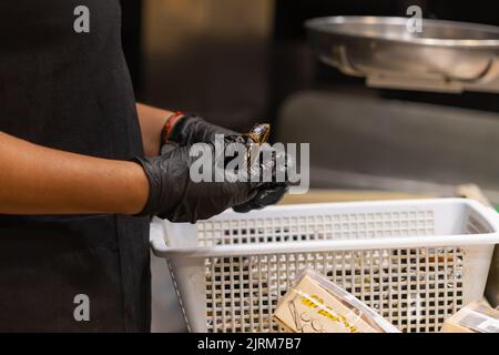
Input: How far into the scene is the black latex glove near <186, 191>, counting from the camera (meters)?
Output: Depth: 1.484 meters.
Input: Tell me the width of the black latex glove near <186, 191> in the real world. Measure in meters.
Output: 0.091 meters wide.
